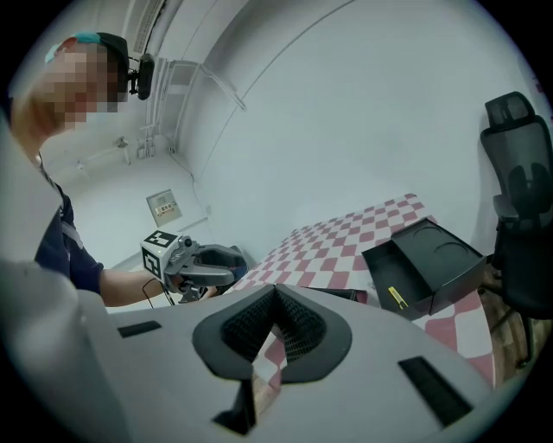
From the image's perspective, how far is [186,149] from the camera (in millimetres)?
1924

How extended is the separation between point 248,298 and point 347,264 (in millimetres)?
473

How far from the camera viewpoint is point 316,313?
63mm

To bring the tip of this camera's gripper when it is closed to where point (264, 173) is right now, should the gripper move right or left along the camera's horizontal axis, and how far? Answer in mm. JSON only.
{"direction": "left", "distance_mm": 102}

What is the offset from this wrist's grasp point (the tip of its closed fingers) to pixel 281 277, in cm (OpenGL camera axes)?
(3.1, -22.6, -49.3)

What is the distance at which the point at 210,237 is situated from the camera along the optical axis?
7.326ft

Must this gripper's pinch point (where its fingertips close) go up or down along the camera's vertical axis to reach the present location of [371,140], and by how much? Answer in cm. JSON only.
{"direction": "up", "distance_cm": 53.6}

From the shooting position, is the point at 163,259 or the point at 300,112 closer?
the point at 163,259

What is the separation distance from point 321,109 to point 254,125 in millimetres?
618

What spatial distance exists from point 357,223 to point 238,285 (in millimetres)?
802

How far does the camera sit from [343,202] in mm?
890

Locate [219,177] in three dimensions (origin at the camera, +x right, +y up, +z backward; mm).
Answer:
(-783, 575, -1653)

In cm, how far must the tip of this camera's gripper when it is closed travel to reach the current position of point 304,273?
48.1

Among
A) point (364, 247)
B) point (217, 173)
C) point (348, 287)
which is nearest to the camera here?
point (348, 287)

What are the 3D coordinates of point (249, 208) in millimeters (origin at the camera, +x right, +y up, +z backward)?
(-322, 140, -1529)

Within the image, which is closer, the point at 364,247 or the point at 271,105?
the point at 364,247

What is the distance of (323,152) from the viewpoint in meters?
0.823

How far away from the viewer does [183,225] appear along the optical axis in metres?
1.956

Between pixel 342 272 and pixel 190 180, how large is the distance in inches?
108.37

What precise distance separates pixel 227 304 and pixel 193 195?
2644 mm

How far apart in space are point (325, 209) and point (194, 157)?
7.094ft

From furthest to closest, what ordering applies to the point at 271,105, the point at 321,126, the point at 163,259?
1. the point at 271,105
2. the point at 321,126
3. the point at 163,259

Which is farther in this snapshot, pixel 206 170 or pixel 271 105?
pixel 206 170

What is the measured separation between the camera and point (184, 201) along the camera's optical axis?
2.050m

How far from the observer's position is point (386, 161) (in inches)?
24.21

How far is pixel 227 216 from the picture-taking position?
6.259 feet

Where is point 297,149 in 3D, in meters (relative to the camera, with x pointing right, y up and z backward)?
(0.163, 0.539, -0.917)
